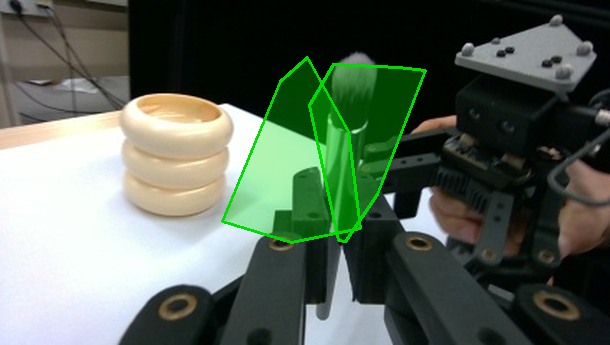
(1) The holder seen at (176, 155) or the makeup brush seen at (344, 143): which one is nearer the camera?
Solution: That would be the makeup brush.
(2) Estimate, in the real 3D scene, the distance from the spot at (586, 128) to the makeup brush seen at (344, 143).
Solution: 15.7 cm
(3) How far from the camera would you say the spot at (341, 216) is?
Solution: About 9.0 cm.
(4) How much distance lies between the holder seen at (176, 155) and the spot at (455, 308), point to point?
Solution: Just about 26.4 cm.
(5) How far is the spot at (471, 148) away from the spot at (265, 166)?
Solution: Close to 30.8 cm.
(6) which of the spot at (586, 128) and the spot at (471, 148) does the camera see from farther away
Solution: The spot at (471, 148) is further.
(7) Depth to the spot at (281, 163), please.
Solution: I'd say 47.2 cm.
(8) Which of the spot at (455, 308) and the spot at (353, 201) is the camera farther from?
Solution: The spot at (353, 201) lies farther out.
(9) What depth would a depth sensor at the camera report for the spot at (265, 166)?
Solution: 45.4 cm.
